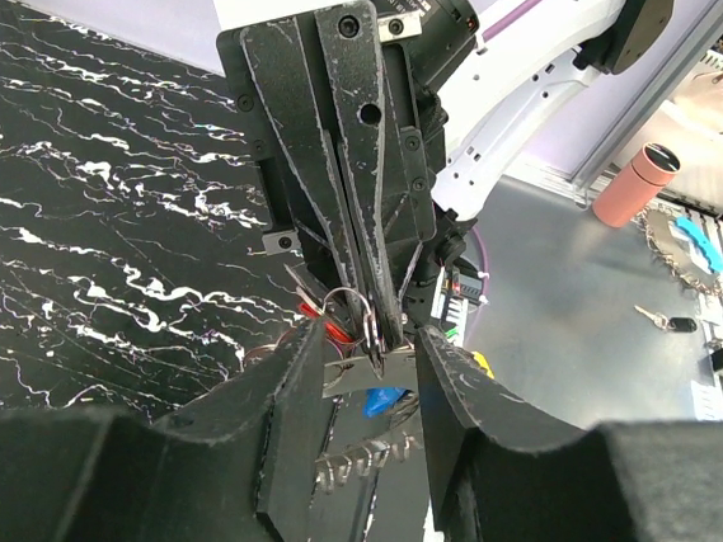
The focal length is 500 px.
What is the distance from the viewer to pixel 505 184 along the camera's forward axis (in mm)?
810

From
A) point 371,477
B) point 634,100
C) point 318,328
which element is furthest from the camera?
point 634,100

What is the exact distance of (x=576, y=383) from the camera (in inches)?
24.70

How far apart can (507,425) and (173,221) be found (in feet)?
2.051

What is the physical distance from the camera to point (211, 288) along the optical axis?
23.36 inches

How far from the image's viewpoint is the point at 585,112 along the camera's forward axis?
0.758 meters

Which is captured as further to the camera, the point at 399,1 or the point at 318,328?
the point at 399,1

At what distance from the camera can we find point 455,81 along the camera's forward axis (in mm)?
343

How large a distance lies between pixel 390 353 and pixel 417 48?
0.179 metres

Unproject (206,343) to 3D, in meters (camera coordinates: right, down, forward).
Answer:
(-0.172, 0.080, 0.555)

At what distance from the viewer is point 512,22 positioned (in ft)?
1.148

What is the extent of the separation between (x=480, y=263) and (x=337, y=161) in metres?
0.553

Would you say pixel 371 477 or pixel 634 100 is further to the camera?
pixel 634 100

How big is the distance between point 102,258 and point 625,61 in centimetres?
58.2

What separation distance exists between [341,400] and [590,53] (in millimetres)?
419

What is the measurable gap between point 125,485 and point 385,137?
0.540 ft

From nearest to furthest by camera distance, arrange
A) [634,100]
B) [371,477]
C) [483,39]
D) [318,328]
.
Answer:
1. [318,328]
2. [483,39]
3. [371,477]
4. [634,100]

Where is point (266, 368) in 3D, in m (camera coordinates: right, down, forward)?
(-0.019, 0.020, 0.101)

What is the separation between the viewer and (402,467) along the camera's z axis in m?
0.523

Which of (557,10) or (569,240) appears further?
(569,240)

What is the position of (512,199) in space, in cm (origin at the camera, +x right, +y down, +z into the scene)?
(24.5, -11.5, 79.2)

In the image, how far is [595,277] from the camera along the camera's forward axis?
2.423ft

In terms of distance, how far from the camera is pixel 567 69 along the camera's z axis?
16.92 inches
